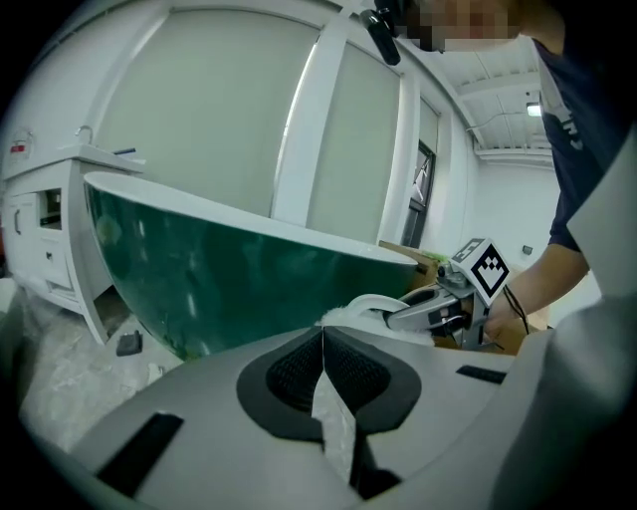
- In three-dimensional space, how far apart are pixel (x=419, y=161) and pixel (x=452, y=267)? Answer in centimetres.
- The distance from pixel (x=419, y=161) to pixel (x=452, y=267) is 210.4 centimetres.
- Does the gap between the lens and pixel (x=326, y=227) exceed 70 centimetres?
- Yes.
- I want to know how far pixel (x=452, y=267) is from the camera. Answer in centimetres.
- The z-distance from the camera to pixel (x=452, y=267) is 19.2 centimetres.
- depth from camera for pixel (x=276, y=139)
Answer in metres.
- The camera is separated from pixel (x=276, y=139) by 0.817 metres.
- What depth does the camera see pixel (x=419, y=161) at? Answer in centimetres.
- The camera sees pixel (x=419, y=161) at a depth of 154.1 centimetres.
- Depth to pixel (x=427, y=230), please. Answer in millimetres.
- Seen from the camera, pixel (x=427, y=230) lies at a depth of 1659 millimetres.
